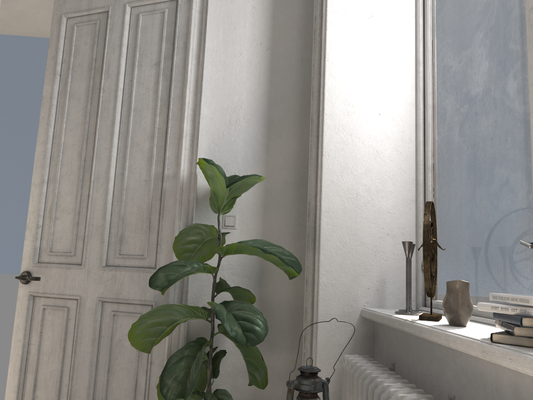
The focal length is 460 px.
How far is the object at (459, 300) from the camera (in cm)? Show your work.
Opposite edges: (458, 279), (457, 326)
Actual size ≈ 14.8 cm
Size in the image = √((458 − 457)² + (326 − 279)²) = 47 px
Depth = focal length × actual size ÷ size in the image = 460 × 14.8 ÷ 47 = 144.9 cm
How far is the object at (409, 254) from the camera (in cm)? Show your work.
Opposite edges: (412, 241), (407, 315)
Actual size ≈ 31.4 cm
Size in the image = √((412 − 407)² + (315 − 241)²) = 74 px
Depth = focal length × actual size ÷ size in the image = 460 × 31.4 ÷ 74 = 195.2 cm
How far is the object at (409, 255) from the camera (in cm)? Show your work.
Opposite edges: (411, 241), (405, 315)
Actual size ≈ 29.6 cm
Size in the image = √((411 − 405)² + (315 − 241)²) = 74 px
Depth = focal length × actual size ÷ size in the image = 460 × 29.6 ÷ 74 = 184.0 cm
